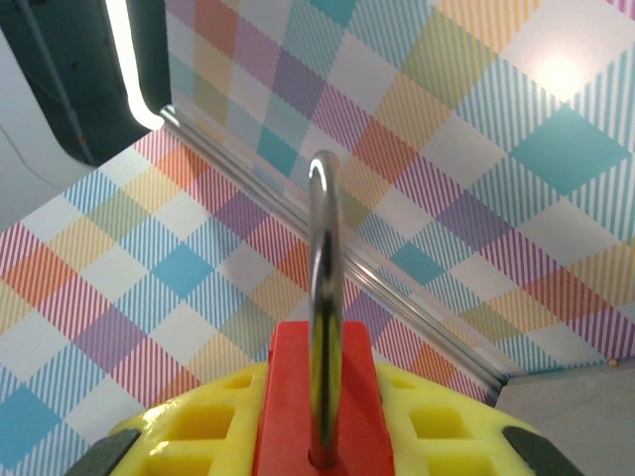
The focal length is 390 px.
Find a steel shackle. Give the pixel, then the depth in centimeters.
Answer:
[322,278], 5.2 centimeters

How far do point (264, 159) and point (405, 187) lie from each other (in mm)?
310

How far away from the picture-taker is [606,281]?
0.52 metres

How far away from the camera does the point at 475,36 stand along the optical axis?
42.0cm

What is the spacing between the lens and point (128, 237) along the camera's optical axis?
30.43 inches

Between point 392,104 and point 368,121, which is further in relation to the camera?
point 368,121

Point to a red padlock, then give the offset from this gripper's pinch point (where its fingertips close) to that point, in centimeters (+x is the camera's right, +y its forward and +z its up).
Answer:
(288, 412), offset (-0.6, -2.4, 0.5)

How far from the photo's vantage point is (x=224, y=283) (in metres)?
0.79

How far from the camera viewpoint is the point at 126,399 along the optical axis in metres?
0.66

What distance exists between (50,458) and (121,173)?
0.53 metres

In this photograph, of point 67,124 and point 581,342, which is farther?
point 67,124

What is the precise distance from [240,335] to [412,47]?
56.7cm

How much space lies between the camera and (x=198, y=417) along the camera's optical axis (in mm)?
67

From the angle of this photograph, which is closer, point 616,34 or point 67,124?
point 616,34

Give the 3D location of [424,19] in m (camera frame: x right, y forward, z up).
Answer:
(0.126, 0.437, 0.249)

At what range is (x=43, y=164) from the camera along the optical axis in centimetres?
125.2

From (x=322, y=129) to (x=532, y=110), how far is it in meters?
0.32

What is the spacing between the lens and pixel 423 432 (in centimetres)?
6.6

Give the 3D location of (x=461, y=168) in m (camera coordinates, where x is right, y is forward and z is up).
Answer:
(0.208, 0.542, 0.099)
